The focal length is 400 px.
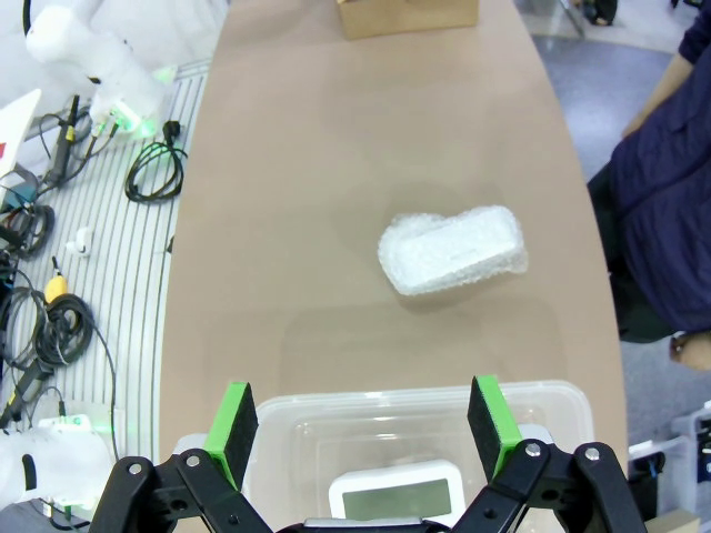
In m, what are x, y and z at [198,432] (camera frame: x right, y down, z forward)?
(-0.201, 0.201, 0.464)

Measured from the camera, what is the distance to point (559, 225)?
48.5cm

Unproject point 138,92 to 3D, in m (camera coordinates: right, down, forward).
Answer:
(-0.497, -0.416, 0.765)

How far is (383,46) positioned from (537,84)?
268 mm

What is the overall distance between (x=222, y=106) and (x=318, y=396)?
0.52 metres

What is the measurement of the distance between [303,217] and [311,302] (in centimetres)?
12.0

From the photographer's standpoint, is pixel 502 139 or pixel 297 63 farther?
pixel 297 63

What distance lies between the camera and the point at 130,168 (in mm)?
793

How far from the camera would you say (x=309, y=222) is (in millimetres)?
533

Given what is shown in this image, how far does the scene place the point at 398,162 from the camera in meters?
0.54

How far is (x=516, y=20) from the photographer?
61.6 centimetres

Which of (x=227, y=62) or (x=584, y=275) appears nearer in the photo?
(x=584, y=275)

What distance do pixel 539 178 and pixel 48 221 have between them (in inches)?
40.44

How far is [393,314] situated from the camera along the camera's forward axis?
47.9 cm

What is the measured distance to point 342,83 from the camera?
1.985ft

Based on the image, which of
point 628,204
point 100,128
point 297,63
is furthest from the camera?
point 100,128

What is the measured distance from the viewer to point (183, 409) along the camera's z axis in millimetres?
475

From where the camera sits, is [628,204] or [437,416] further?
[628,204]

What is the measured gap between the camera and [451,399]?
0.35m

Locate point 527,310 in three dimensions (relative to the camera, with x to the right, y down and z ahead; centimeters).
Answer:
(20.6, 4.3, 45.8)

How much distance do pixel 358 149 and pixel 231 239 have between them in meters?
0.22

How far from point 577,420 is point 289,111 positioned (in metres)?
0.57

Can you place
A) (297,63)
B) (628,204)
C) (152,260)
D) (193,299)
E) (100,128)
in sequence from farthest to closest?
(100,128) > (152,260) > (297,63) > (628,204) > (193,299)
